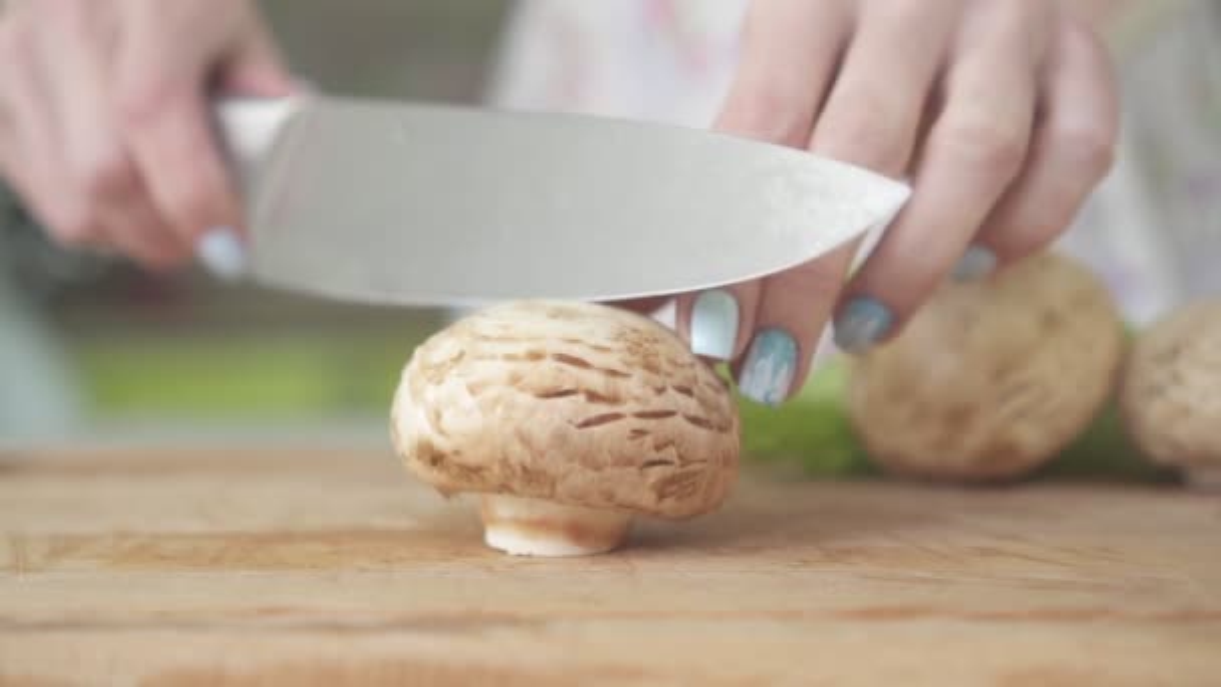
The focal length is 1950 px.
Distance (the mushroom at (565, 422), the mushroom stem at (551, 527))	29 millimeters
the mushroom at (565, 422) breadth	65 millimeters
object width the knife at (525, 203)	42 millimeters
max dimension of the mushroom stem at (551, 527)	28 millimeters
